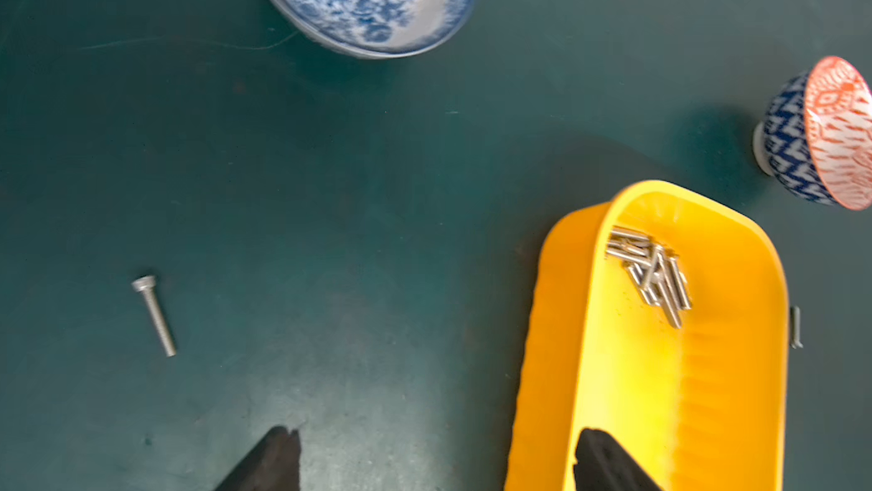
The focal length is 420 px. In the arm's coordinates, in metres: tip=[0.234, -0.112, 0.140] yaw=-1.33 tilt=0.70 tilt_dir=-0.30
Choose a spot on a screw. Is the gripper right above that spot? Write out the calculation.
Screw: pixel (144, 285)
Going straight down, the gripper lands at: (337, 353)
Error right in the picture: about -0.085 m
Error up in the picture: about 0.033 m
Picture right, in the arm's axes = (cos(yaw), sin(yaw)) = (cos(-1.33), sin(-1.33)) = (0.238, -0.971)
Picture up, in the arm's axes = (-sin(yaw), cos(yaw)) = (0.971, 0.238)
Move = error right * picture right + error up * picture up = -0.085 * (0.238, -0.971) + 0.033 * (0.971, 0.238) = (0.012, 0.090) m
New position = tip + move = (0.234, -0.112) + (0.012, 0.090) = (0.246, -0.022) m
Distance to move = sqrt(0.012^2 + 0.090^2) = 0.091 m
Lined up (within 0.02 m)? 0.091 >= 0.02, so no
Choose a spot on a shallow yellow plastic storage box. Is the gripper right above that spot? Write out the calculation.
Shallow yellow plastic storage box: pixel (683, 391)
Going straight down, the gripper lands at: (337, 353)
Error right in the picture: about 0.244 m
Error up in the picture: about -0.042 m
Picture right, in the arm's axes = (cos(yaw), sin(yaw)) = (cos(-1.33), sin(-1.33)) = (0.238, -0.971)
Picture up, in the arm's axes = (-sin(yaw), cos(yaw)) = (0.971, 0.238)
Move = error right * picture right + error up * picture up = 0.244 * (0.238, -0.971) + (-0.042) * (0.971, 0.238) = (0.017, -0.247) m
New position = tip + move = (0.234, -0.112) + (0.017, -0.247) = (0.251, -0.359) m
Distance to move = sqrt(0.017^2 + (-0.247)^2) = 0.248 m
Lined up (within 0.02 m)? 0.248 >= 0.02, so no
